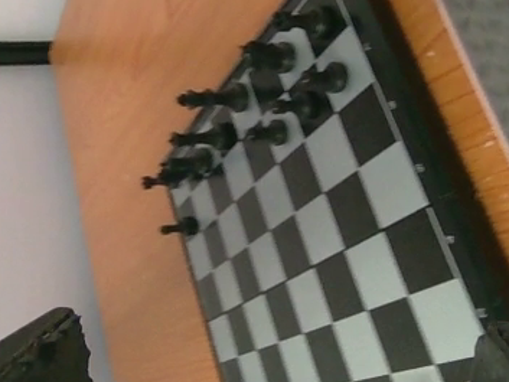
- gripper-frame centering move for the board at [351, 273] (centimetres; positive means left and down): [-3.4, 12.0]
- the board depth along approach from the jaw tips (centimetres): 15.9
